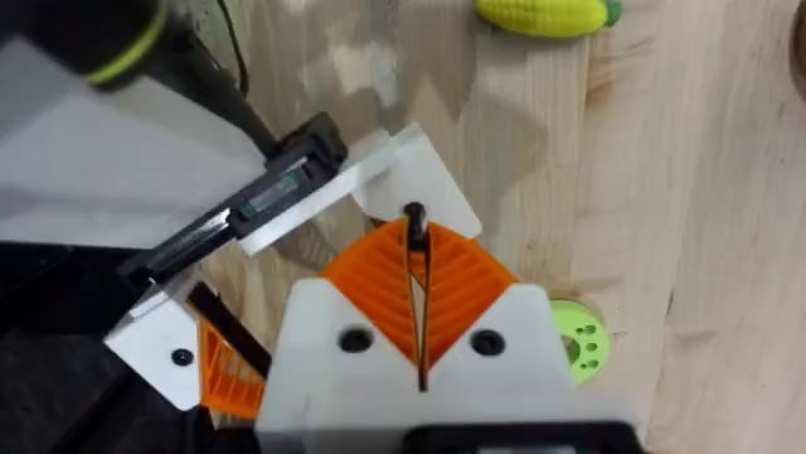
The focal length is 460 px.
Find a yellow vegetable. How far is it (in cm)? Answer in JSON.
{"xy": [538, 18], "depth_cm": 30.1}
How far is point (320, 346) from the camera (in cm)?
13.5
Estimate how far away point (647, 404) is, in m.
0.462
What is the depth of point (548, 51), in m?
0.338
